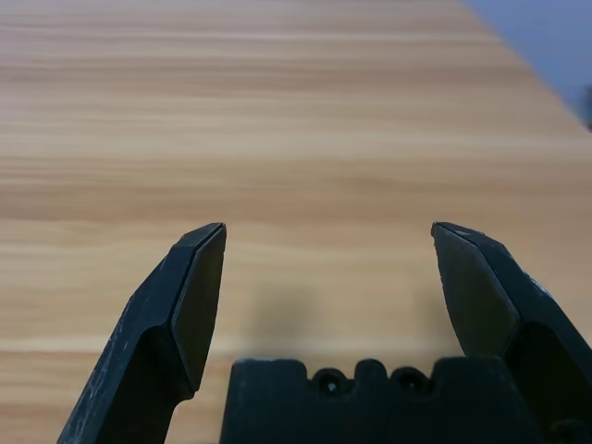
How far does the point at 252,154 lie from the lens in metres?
0.255

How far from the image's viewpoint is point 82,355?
0.495 ft

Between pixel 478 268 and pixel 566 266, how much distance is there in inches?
5.23

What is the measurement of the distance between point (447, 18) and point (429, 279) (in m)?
0.451

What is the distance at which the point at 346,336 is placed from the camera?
0.159 metres

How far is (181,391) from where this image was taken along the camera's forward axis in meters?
0.089

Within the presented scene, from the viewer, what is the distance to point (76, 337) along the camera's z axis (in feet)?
0.514

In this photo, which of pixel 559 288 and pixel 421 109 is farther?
pixel 421 109

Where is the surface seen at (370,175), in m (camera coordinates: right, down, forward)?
(0.052, -0.031, 0.239)

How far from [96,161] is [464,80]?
1.072ft

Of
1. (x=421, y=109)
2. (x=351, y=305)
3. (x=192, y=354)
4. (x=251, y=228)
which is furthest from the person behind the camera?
(x=421, y=109)

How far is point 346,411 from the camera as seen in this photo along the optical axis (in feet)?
0.182

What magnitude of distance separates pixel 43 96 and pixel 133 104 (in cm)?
8.2

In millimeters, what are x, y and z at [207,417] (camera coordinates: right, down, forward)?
(-31, 73, 136)

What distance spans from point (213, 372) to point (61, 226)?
4.99 inches

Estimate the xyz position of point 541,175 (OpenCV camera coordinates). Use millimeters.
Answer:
(168, -31, 242)

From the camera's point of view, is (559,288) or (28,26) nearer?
(559,288)

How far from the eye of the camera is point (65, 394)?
5.52 inches

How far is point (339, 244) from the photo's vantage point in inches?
7.76

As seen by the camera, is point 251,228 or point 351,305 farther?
point 251,228

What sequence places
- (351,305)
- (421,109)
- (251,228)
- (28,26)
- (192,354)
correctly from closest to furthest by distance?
(192,354), (351,305), (251,228), (421,109), (28,26)

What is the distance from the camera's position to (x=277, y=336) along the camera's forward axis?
159 mm

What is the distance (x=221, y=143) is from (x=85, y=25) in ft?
1.080
